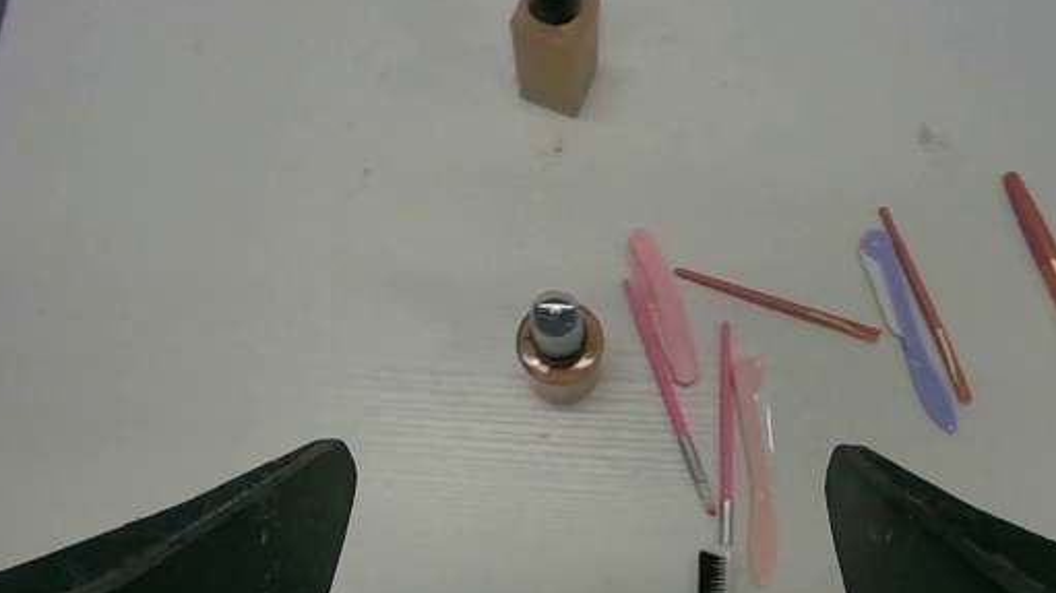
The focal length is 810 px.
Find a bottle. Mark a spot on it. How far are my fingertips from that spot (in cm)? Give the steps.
Where the fingertips would meet: pixel (589, 459), depth ≈ 14.9 cm
Bottle: pixel (556, 17), depth ≈ 33.8 cm
Ahead = object depth − fingertip depth = 33.8 − 14.9 = 18.9 cm
Right of the fingertips ≈ -2.1 cm
Down from the fingertips ≈ -16.4 cm
Straight-line distance = √(ahead² + right² + down²) = √(18.9² + (-2.1)² + (-16.4)²) = 25.1 cm
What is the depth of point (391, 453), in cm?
37.0
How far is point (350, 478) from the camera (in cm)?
14.9
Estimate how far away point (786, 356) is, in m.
0.388
